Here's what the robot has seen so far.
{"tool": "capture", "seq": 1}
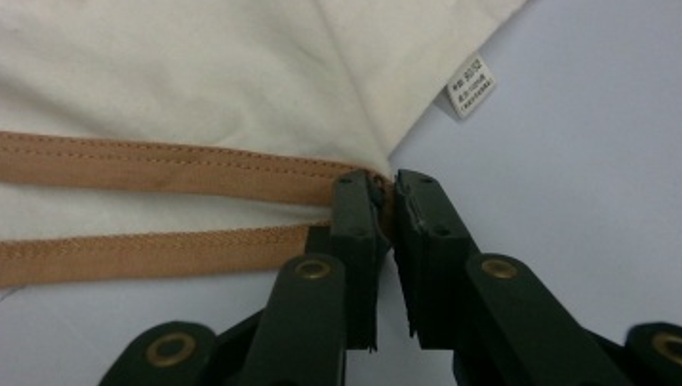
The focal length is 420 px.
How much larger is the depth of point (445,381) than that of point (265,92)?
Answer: 0.041 m.
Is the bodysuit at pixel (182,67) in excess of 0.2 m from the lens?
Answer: No.
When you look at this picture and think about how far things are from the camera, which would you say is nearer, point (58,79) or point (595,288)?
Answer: Point (58,79).
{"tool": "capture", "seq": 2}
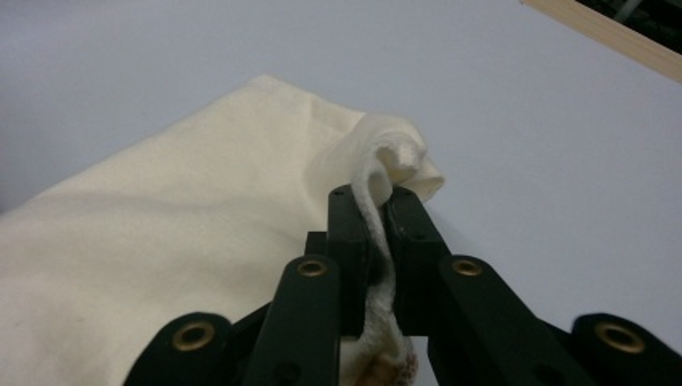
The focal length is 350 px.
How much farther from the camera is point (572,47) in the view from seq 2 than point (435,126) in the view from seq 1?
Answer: 0.101 m.
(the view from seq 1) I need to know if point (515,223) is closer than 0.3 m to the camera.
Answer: Yes.
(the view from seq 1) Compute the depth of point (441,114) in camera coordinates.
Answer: 0.168 m.
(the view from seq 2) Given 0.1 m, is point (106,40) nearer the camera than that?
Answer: No.
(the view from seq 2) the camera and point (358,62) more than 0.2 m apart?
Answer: Yes.
